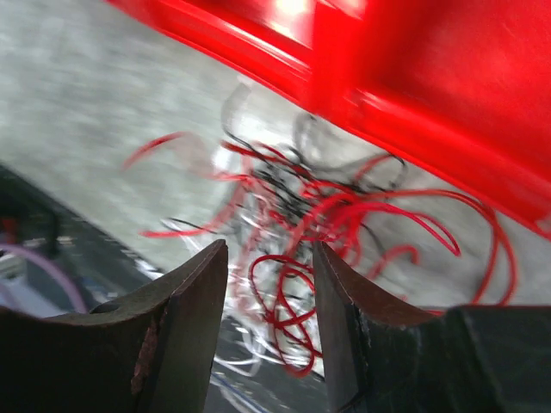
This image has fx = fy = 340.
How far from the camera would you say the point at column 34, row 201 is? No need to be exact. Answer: Around 33 centimetres.
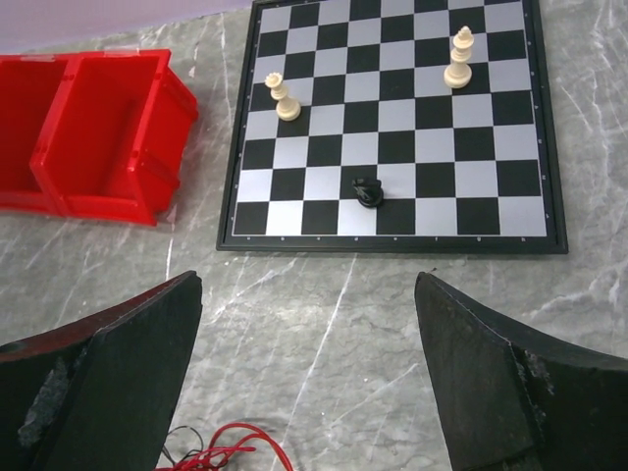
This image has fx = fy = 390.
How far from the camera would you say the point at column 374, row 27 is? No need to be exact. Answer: Around 42 centimetres.
